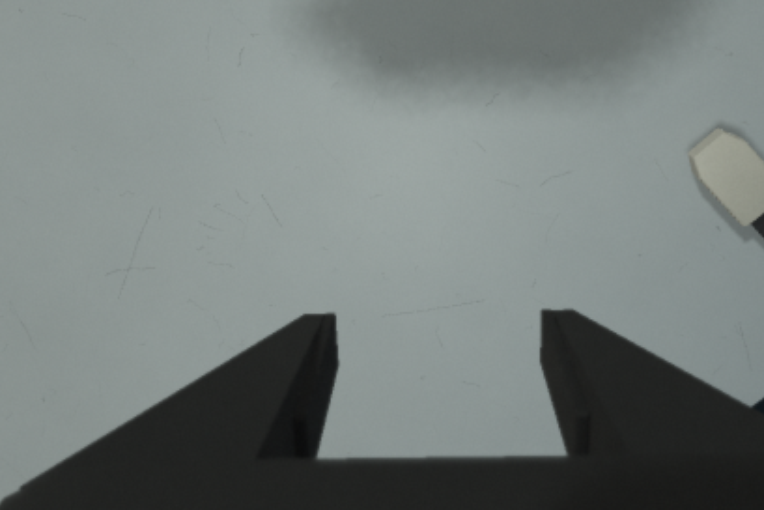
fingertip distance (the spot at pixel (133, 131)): 146 millimeters.
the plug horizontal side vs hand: Right.
